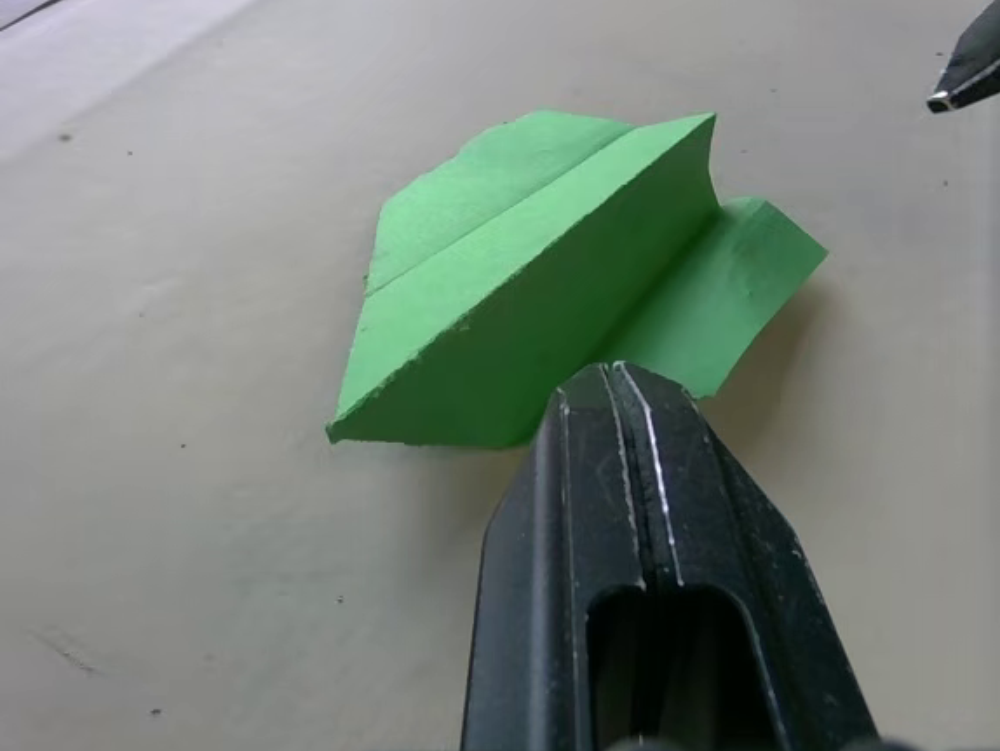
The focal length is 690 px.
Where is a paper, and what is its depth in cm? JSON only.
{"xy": [570, 244], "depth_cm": 14.2}
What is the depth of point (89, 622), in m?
0.13
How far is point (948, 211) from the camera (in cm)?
23.3
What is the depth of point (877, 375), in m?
0.19
